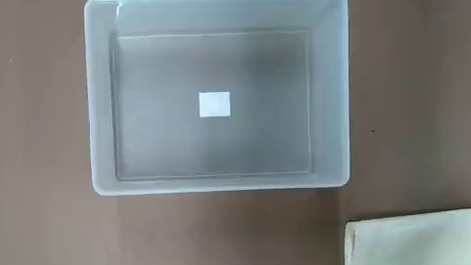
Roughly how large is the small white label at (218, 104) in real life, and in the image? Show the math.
Physical span ≈ 4.5 cm
Edges: (199, 104), (230, 104)
Apparent span = 230 - 199 = 31 px
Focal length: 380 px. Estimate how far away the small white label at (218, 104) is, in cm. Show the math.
Depth = focal length · physical span / apparent span = 380 · 4.5 / 31 = 55.2 cm
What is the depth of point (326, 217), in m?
0.57
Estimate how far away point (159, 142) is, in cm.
56.8
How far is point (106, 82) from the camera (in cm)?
53.7
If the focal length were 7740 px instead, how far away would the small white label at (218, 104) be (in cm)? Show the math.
Depth = focal length · physical span / apparent span = 7740 · 4.5 / 31 = 1123.5 cm
